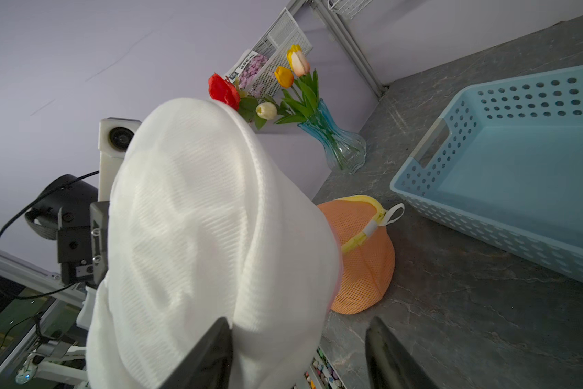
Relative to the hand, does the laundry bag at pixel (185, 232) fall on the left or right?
left
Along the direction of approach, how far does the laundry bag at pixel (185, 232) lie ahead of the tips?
Estimated 23 millimeters.
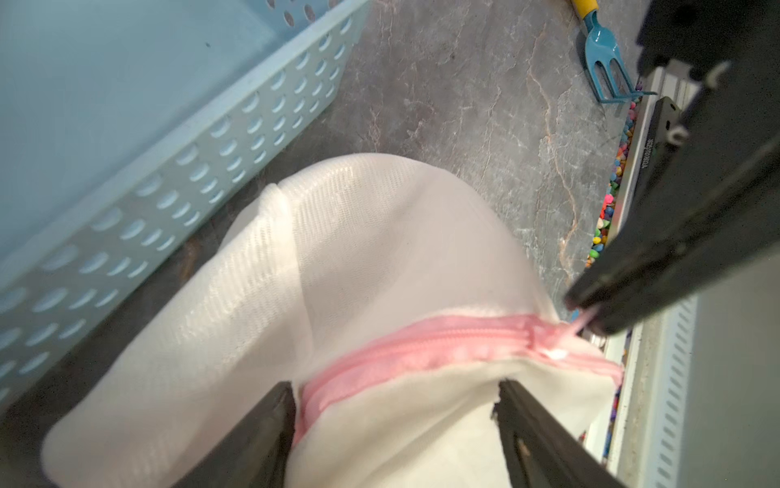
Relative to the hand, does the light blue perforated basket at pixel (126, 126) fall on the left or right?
left
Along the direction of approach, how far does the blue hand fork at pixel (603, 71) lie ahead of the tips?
Estimated 302 millimeters.
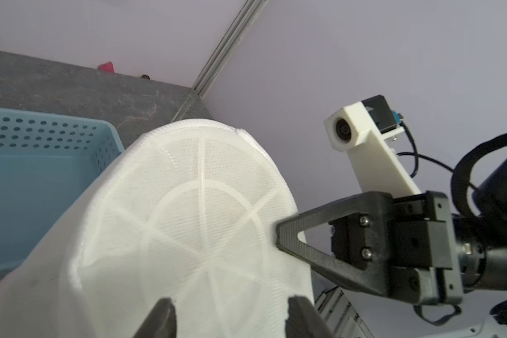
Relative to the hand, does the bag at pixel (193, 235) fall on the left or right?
left
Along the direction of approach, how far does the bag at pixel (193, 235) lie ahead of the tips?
Estimated 57 millimeters.
